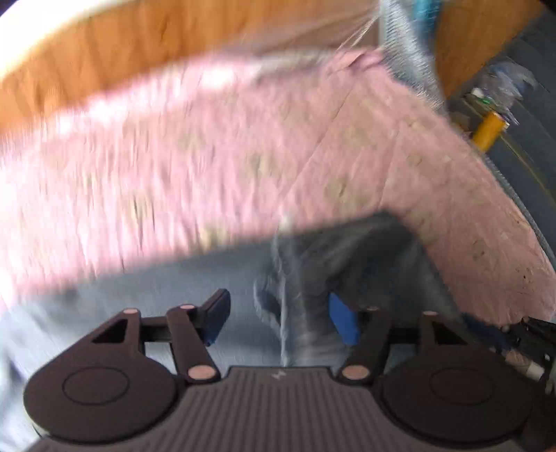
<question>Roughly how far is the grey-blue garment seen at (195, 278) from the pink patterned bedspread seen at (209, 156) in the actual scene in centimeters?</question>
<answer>16 centimeters.</answer>
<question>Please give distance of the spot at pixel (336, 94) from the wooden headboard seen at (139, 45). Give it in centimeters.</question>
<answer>41 centimeters.</answer>
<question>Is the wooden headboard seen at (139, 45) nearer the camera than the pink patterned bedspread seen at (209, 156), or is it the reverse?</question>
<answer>The pink patterned bedspread.</answer>
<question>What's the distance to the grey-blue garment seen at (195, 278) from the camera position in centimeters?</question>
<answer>23 centimeters.</answer>
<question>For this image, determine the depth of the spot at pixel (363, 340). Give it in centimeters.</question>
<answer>7 centimeters.</answer>
